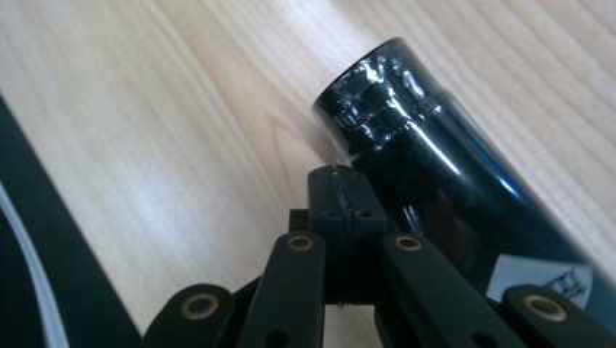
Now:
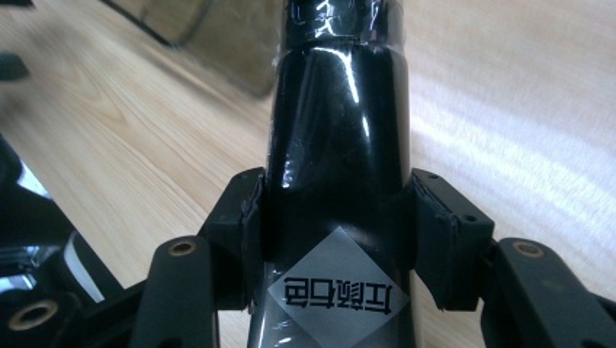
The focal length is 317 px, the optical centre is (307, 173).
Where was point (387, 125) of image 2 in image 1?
moved
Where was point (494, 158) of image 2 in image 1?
out of view
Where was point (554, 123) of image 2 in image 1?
out of view
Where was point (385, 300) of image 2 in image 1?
moved
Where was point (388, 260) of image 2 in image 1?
moved
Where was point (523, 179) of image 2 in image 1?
out of view
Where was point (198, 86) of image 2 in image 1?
out of view
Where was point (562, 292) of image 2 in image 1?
on the gripper
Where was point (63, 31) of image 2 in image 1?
out of view
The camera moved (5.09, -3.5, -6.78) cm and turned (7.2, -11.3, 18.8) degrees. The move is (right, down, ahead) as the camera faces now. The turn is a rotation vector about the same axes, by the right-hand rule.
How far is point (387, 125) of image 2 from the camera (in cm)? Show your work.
In image 1: it moved, so can't triangulate
Estimated depth ≈ 8.6 cm
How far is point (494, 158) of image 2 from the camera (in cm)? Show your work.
In image 1: out of view, so can't triangulate
Estimated depth ≈ 15.4 cm
